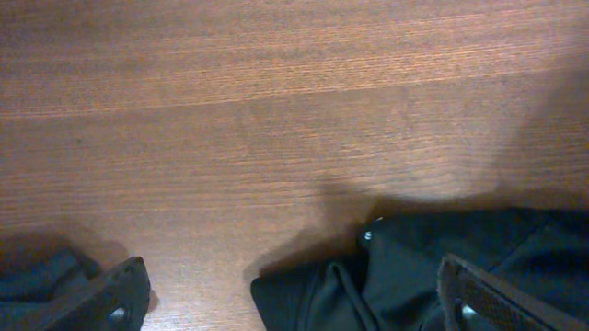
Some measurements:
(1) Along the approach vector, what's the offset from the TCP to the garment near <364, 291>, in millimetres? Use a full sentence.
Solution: Ignoring sideways offset, the garment near <364, 291> is ahead of the fingertips along the tool axis by 116 millimetres.
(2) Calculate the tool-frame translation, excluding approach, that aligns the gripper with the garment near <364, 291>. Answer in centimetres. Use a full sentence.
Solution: The alignment correction needed for the garment near <364, 291> in the gripper frame is 6.2 centimetres right and 14.2 centimetres down.
